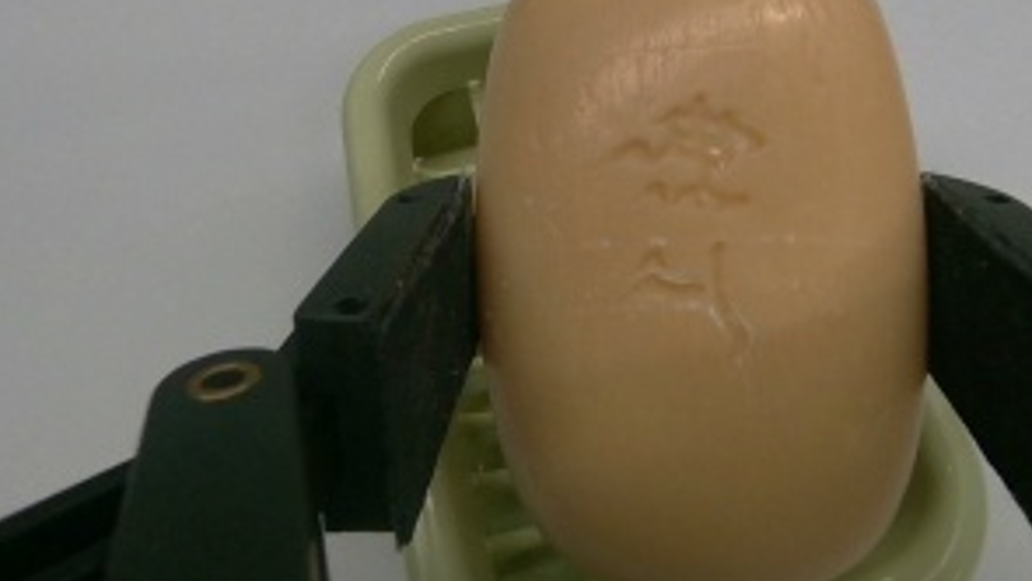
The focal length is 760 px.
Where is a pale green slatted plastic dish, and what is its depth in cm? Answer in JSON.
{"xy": [481, 558], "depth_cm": 11.1}
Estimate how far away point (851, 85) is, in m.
0.087
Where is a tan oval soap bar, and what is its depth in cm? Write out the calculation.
Pixel: (701, 260)
Edge pixels: (481, 252), (921, 252)
Size in pixels = 921 - 481 = 440 px
Real size ≈ 5.1 cm
Depth = focal length · real size / size in pixels = 760 · 5.1 / 440 = 8.8 cm
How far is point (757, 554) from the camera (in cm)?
8.1
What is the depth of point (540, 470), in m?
0.085
